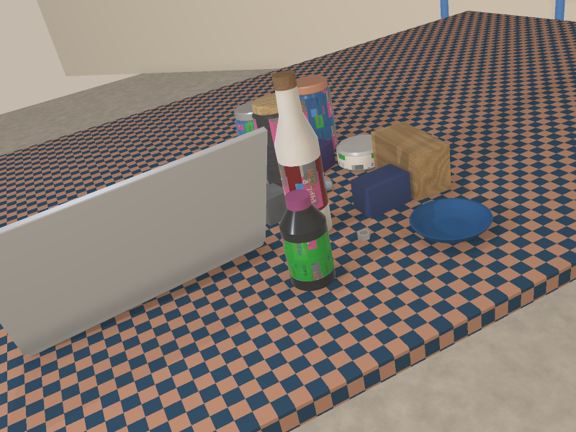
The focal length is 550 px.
The depth of the bottle at (298, 145) is 71.4 cm.
The photo places the laptop at (131, 242) at a depth of 62.7 cm.
Comparing the point at (89, 387) with the point at (317, 116), the nearer to the camera is the point at (89, 387).
The nearer to the camera, of the bowl at (451, 219) and the point at (16, 279), is the point at (16, 279).
